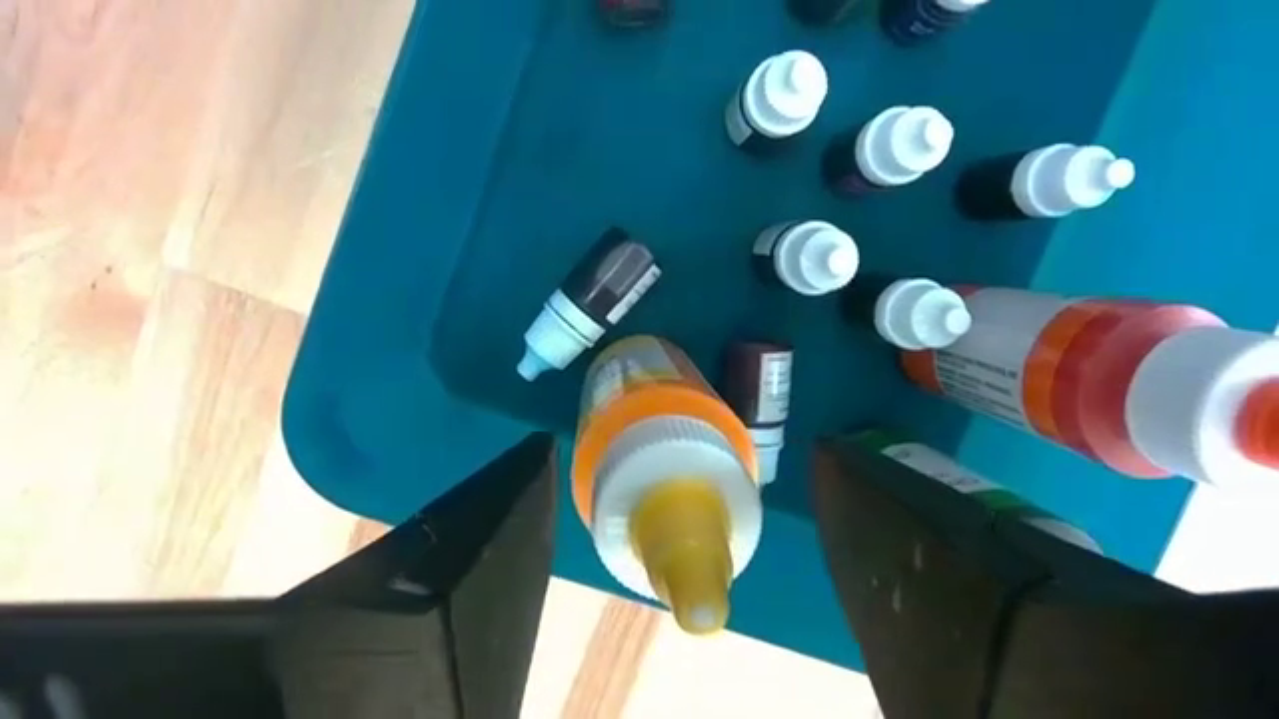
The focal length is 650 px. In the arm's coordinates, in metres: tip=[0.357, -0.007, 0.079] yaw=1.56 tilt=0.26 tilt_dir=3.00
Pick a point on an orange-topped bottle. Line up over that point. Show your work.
Orange-topped bottle: at (668, 474)
Where the gripper would land: (696, 468)
Error right in the picture ≈ -0.006 m
Error up in the picture ≈ 0.002 m
Picture right, in the arm's axes = (cos(yaw), sin(yaw)) = (cos(1.56), sin(1.56)) = (0.011, 1.000)
Picture up, in the arm's axes = (-sin(yaw), cos(yaw)) = (-1.000, 0.011)
Move = error right × picture right + error up × picture up = -0.006 × (0.011, 1.000) + 0.002 × (-1.000, 0.011) = (-0.002, -0.006) m
Target = tip + move = (0.357, -0.007) + (-0.002, -0.006) = (0.355, -0.013) m
Distance to move = √((-0.002)² + (-0.006)²) = 0.006 m
Lined up before the move (within 0.02 m)? 0.006 < 0.02, so yes
